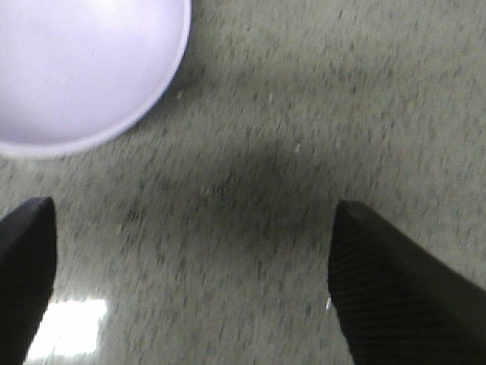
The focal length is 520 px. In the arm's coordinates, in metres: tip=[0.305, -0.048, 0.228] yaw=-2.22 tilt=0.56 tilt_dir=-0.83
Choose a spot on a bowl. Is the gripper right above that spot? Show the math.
Bowl: pixel (39, 1)
Spot straight below the gripper: (155, 216)
Offset right in the image ~ -0.068 m
Offset up in the image ~ 0.114 m
Image right, in the arm's axes = (cos(yaw), sin(yaw)) = (cos(-2.22), sin(-2.22)) = (-0.605, -0.797)
Image up, in the arm's axes = (-sin(yaw), cos(yaw)) = (0.797, -0.605)
Move = offset right * image right + offset up * image up = -0.068 * (-0.605, -0.797) + 0.114 * (0.797, -0.605) = (0.132, -0.015) m
Goal = tip + move = (0.305, -0.048) + (0.132, -0.015) = (0.437, -0.063) m
Distance to move = sqrt(0.132**2 + (-0.015)**2) = 0.133 m
Lined up (within 0.02 m)? 0.133 >= 0.02, so no
